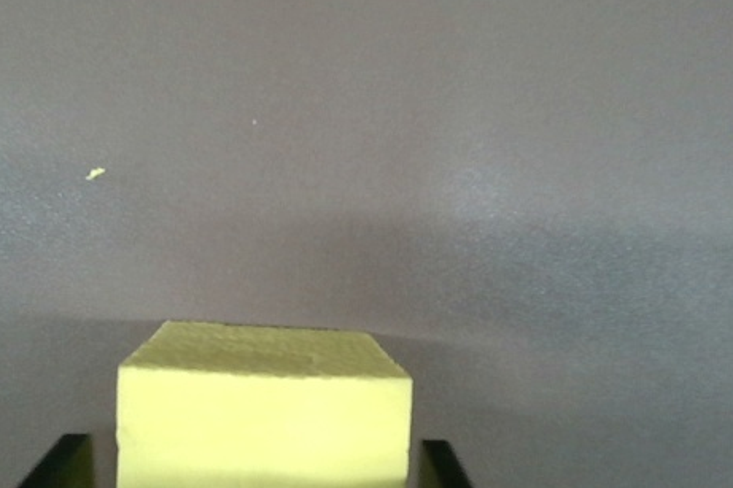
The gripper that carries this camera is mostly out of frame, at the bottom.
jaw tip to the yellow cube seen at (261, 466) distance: 4 centimeters
